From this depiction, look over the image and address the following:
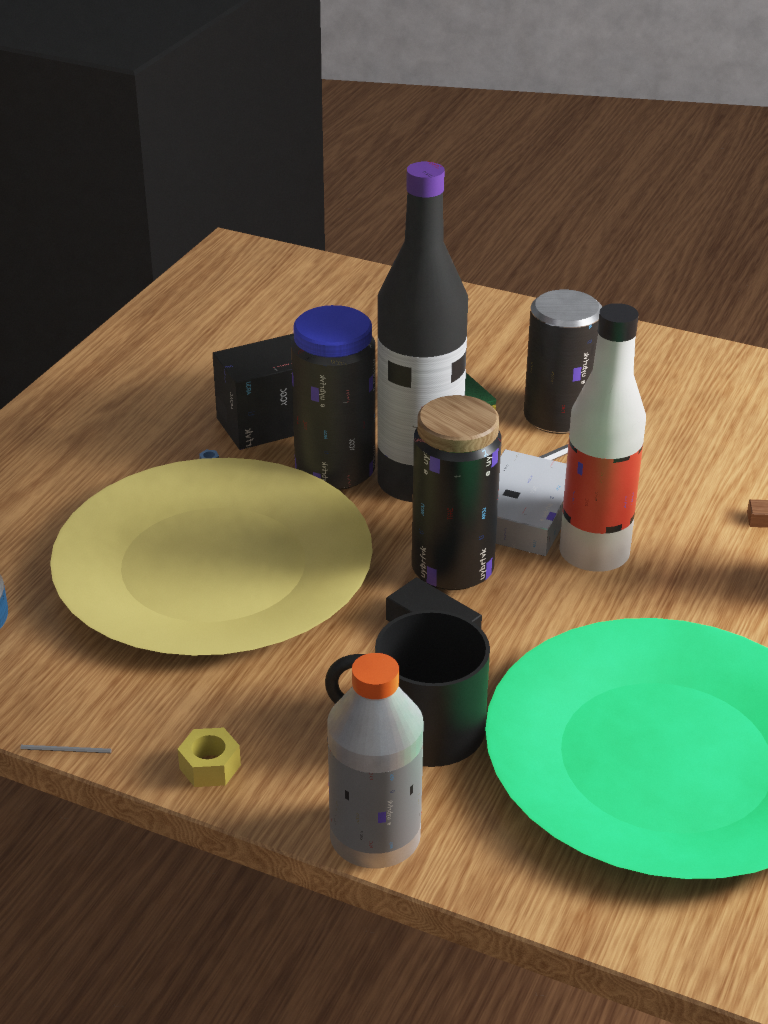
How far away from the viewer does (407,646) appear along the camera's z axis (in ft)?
3.986

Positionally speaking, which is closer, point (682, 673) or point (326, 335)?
point (682, 673)

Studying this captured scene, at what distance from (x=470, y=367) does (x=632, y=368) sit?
1.218 ft

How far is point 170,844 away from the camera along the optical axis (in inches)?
86.91

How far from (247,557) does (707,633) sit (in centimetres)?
38.6

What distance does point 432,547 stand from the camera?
51.95 inches

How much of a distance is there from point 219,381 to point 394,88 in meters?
3.005

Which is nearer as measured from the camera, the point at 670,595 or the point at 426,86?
the point at 670,595

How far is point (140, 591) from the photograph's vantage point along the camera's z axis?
1338 mm

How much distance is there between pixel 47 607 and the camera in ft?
4.353

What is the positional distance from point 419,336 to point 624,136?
2920 mm

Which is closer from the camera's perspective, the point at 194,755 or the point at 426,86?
the point at 194,755

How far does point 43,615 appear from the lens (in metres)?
1.319

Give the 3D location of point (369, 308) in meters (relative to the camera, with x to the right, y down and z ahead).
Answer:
(-0.015, -0.215, 1.724)

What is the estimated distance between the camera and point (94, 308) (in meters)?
2.216

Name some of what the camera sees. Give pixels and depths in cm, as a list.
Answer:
- bottle (375, 767): 104.9 cm
- jar (455, 492): 128.0 cm

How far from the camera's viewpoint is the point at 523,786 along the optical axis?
1145mm

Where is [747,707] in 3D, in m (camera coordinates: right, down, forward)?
(0.274, 0.147, 1.227)
